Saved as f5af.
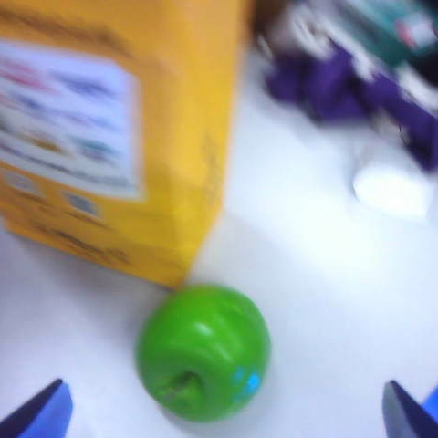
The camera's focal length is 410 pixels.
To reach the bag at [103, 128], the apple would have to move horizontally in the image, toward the left.
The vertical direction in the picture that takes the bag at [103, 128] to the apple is down.
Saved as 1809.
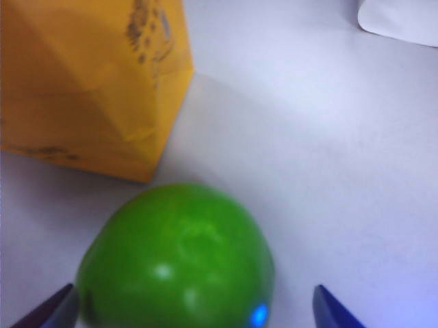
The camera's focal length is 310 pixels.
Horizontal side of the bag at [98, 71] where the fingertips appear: right
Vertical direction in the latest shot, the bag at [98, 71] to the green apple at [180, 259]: down.
